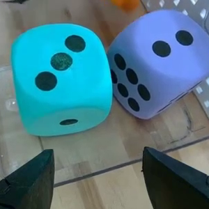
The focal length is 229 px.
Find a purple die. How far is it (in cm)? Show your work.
Position in the image: (159, 61)
Edge pixels: (130, 24), (183, 94)
Size in pixels = √((183 - 130)² + (94 - 24)²) = 88 px
Real size ≈ 7.9 cm
Depth = focal length · real size / size in pixels = 229 · 7.9 / 88 = 20.6 cm
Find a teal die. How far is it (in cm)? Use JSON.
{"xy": [62, 78], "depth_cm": 18.1}
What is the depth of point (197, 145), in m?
0.266
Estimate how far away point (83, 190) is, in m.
0.235
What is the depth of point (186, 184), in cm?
7.1
